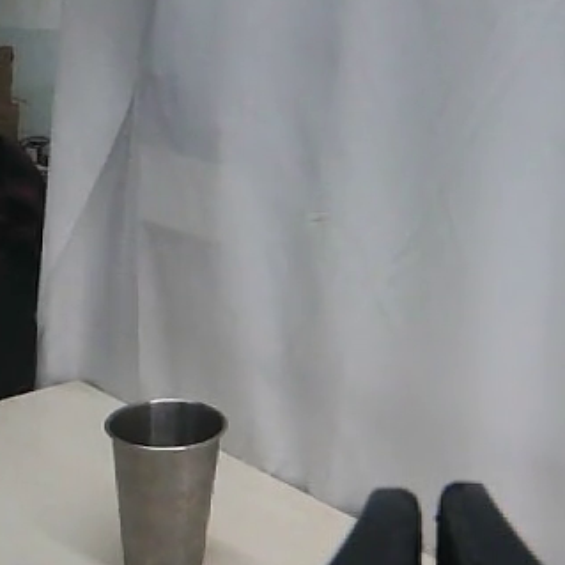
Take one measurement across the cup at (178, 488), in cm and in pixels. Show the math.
Physical span ≈ 7.0 cm
Endpoints: (118, 497), (213, 484)
Span in the image = sqrt((213 - 118)^2 + (497 - 484)^2) = 96 px
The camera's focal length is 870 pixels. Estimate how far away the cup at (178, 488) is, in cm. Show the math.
Distance = focal length * physical span / span in the image = 870 * 7.0 / 96 = 63.4 cm
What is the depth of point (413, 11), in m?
0.666
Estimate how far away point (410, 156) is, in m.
0.695
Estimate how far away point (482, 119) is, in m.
0.653
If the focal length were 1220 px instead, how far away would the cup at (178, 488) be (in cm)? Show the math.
Distance = focal length * physical span / span in the image = 1220 * 7.0 / 96 = 89.0 cm
